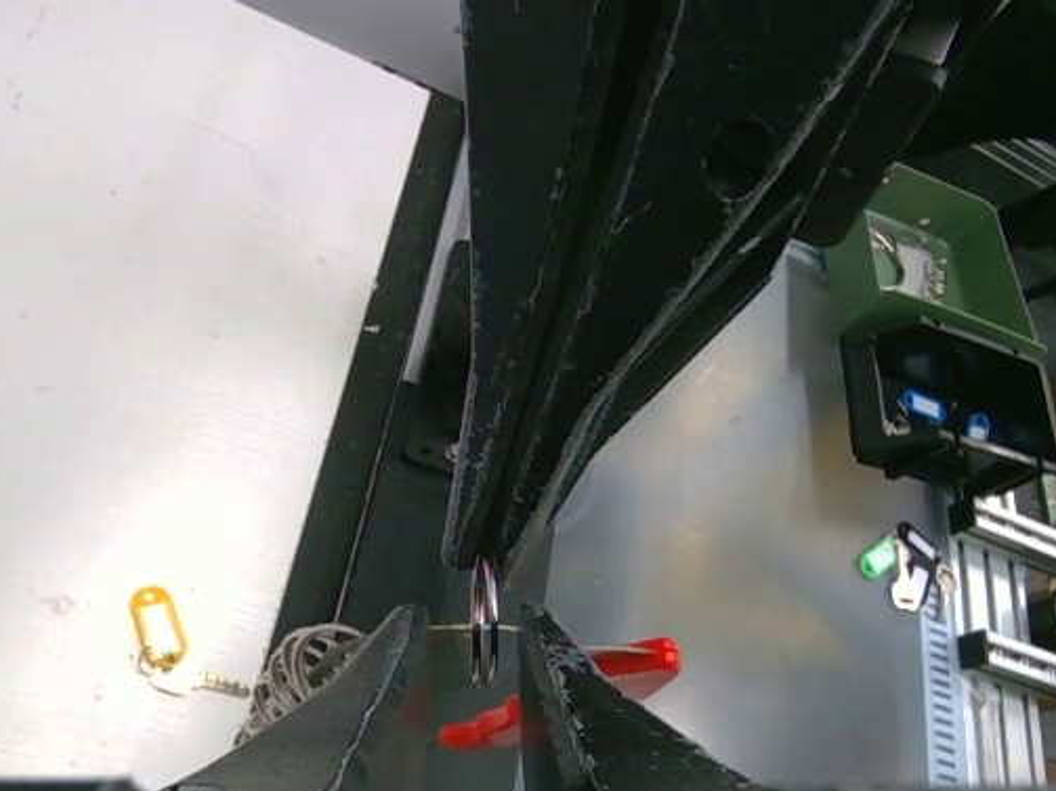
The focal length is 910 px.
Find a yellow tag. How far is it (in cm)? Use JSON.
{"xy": [152, 603], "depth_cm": 50.8}
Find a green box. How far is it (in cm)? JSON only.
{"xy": [937, 225], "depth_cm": 93.5}
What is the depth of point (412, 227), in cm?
68.4
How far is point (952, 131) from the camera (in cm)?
201.3
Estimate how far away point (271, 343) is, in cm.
60.1
